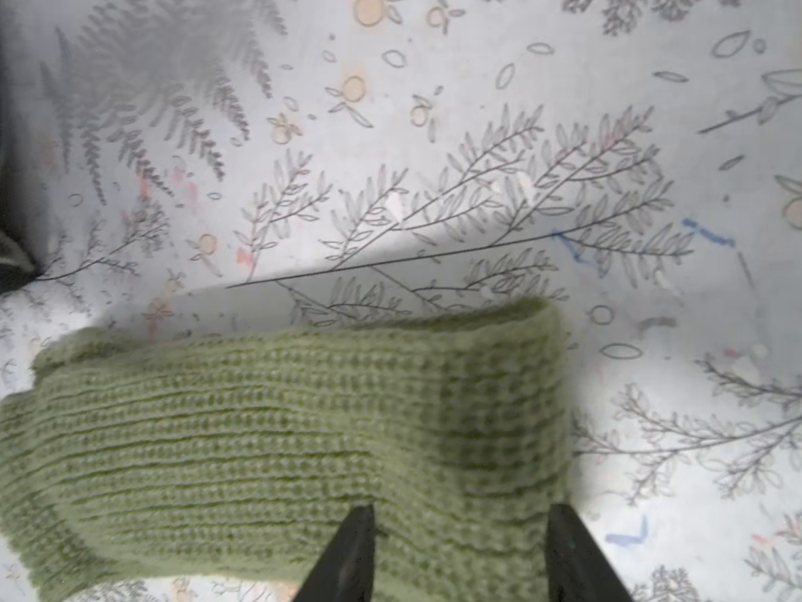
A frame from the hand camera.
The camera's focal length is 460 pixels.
the knit seen at <196, 455> depth along approach from fingertips: 2 in
end effector lateral offset to the knit seen at <196, 455>: left by 4 in
